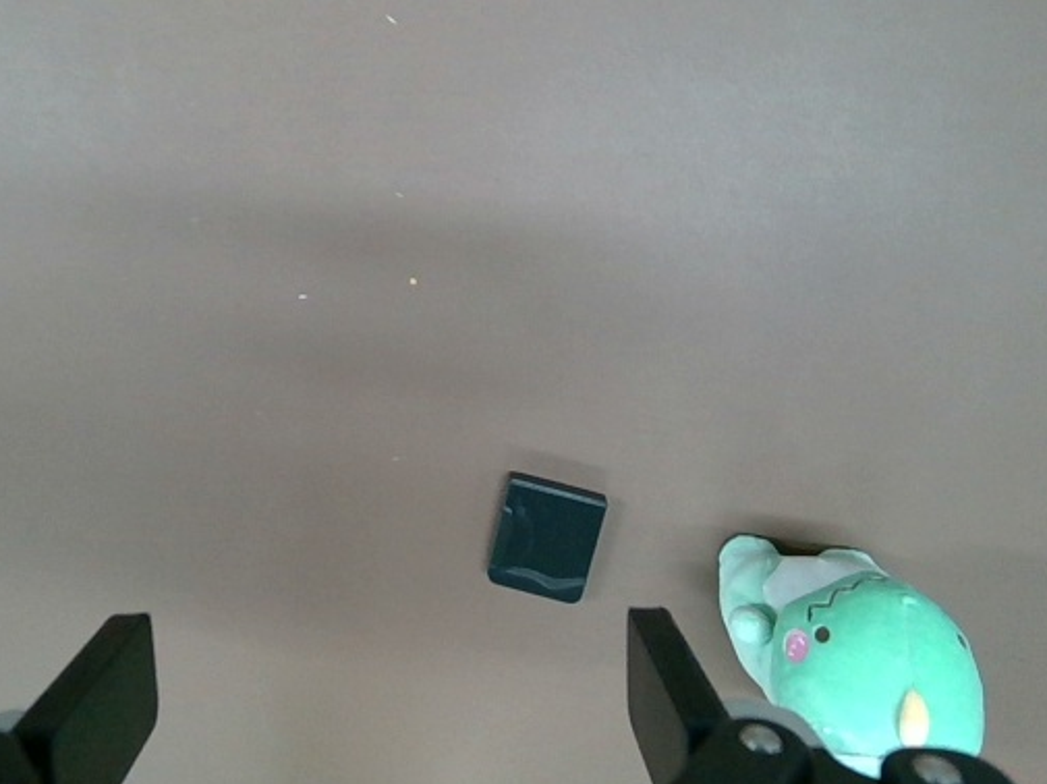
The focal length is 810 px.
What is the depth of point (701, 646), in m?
0.59
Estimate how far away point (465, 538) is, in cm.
60.3
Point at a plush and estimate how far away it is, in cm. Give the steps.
Position in the image: (842, 641)
Opposite edges: (796, 713), (905, 585)
Size in pixels = √((905 − 796)² + (713 − 585)²) = 168 px
Real size ≈ 8.8 cm
Distance = focal length × real size ÷ size in pixels = 810 × 8.8 ÷ 168 = 42.4 cm
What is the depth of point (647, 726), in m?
0.13
